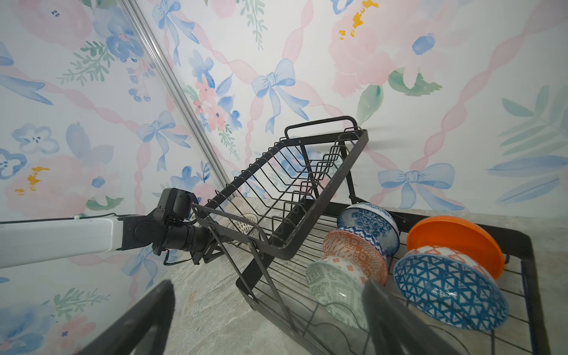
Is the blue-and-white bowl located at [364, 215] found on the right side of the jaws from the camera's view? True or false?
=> True
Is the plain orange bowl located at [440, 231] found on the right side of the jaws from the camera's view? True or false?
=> True
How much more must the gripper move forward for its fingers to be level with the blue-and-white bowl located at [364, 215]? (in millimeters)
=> Roughly 249 millimeters
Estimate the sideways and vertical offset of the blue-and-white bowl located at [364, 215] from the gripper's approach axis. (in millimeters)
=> Right: 188 millimeters, down: 145 millimeters
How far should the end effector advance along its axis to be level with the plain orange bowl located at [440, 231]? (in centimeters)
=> Roughly 18.8 centimeters
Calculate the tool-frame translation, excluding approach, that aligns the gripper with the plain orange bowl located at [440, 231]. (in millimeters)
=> Right: 285 millimeters, down: 131 millimeters
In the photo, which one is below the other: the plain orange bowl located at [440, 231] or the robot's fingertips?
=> The robot's fingertips
